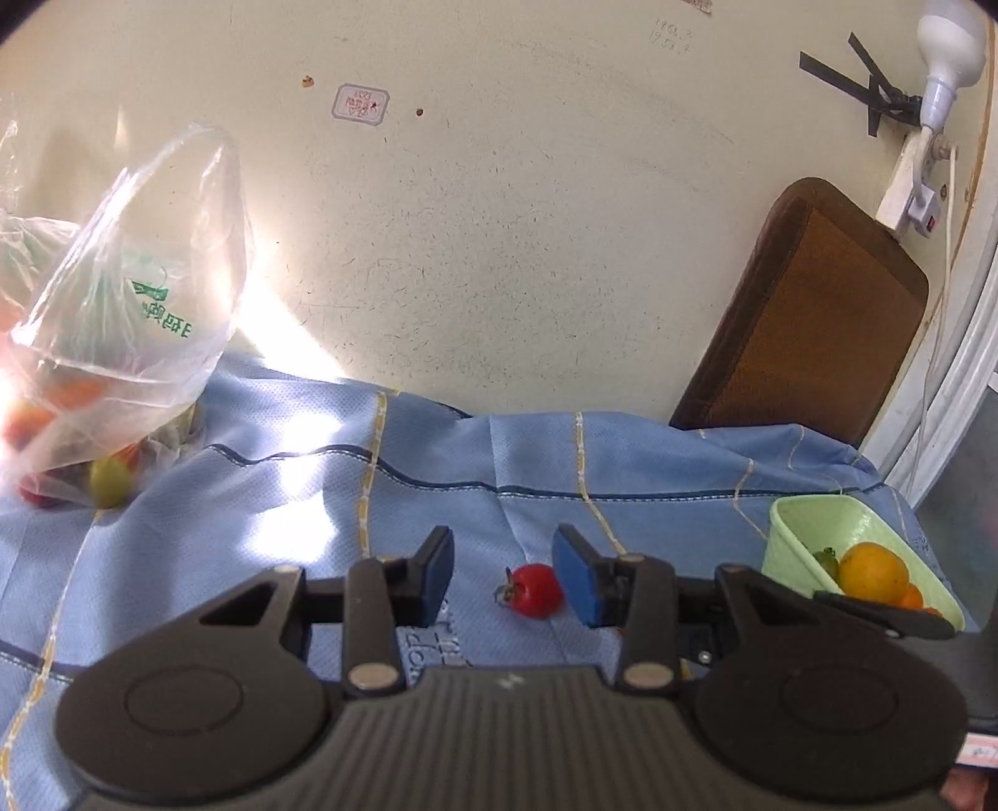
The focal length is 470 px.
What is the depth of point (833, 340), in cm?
39.8
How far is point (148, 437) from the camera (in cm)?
19.3
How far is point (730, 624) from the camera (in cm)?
7.2
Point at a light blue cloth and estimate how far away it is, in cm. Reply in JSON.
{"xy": [272, 491], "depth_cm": 22.4}
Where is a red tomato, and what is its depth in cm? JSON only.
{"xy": [531, 589], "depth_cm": 20.4}
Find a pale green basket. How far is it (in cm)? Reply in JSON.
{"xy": [805, 524], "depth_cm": 30.7}
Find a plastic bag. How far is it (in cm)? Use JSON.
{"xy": [119, 308], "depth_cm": 12.6}
